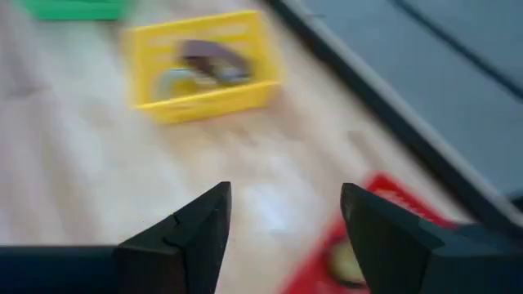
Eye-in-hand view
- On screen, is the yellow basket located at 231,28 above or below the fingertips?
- In the photo, the yellow basket located at 231,28 is above the fingertips.
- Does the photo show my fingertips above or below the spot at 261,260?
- The fingertips appear above the spot at 261,260 in the photo.
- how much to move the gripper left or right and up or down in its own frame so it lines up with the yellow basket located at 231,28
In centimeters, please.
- Move 4.8 cm left and 7.9 cm up.
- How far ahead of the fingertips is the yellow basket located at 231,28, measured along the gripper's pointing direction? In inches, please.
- Approx. 10.3 in.
